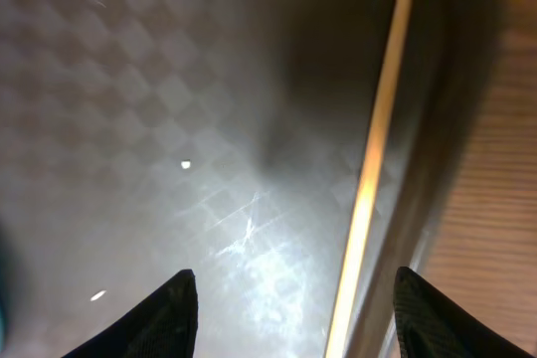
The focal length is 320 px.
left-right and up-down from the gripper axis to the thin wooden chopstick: right 3.5 centimeters, then up 4.9 centimeters
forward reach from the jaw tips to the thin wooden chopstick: 6.2 centimeters
